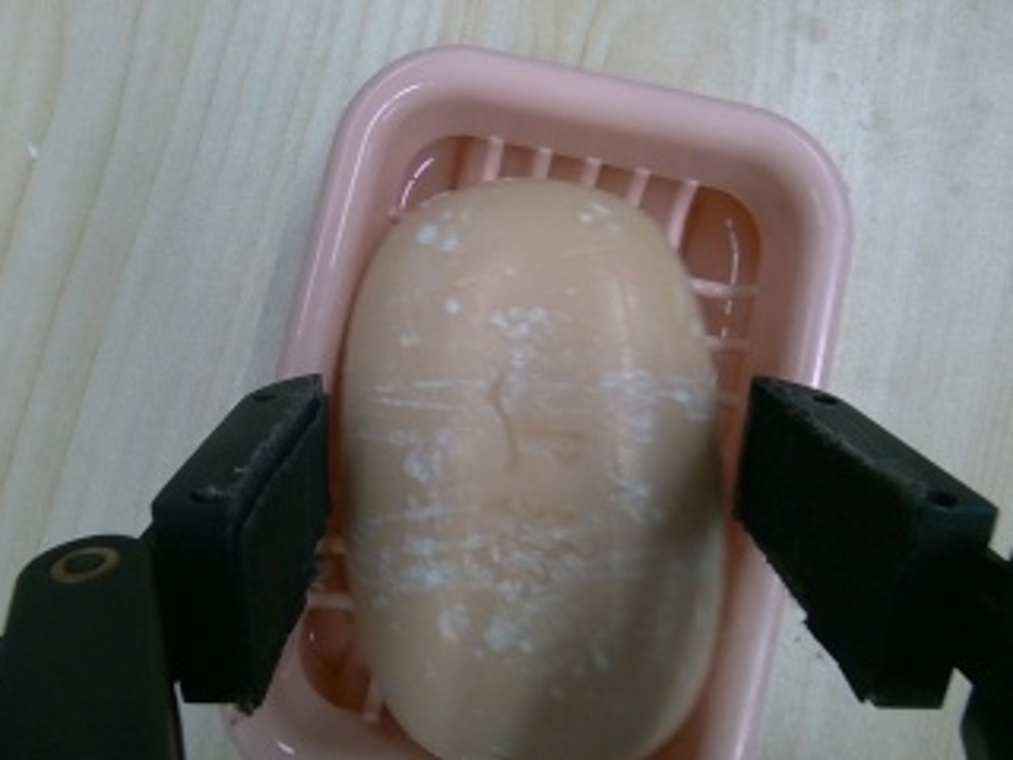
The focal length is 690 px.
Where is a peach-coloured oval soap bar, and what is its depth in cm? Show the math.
Location: (527, 387)
Endpoints: (347, 479), (717, 463)
Apparent size = √((717 − 347)² + (479 − 463)²) = 370 px
Physical size ≈ 4.5 cm
Distance = focal length × physical size / apparent size = 690 × 4.5 / 370 = 8.4 cm
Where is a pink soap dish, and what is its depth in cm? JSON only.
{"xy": [466, 118], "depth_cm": 11.9}
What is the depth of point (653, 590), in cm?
8.0
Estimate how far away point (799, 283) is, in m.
0.110
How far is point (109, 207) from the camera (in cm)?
14.1
